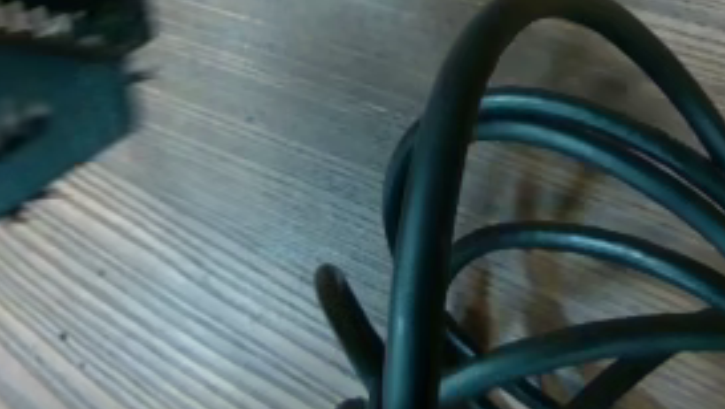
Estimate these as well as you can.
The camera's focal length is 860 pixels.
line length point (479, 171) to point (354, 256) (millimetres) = 53
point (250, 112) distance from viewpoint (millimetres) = 282
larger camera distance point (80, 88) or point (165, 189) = point (165, 189)
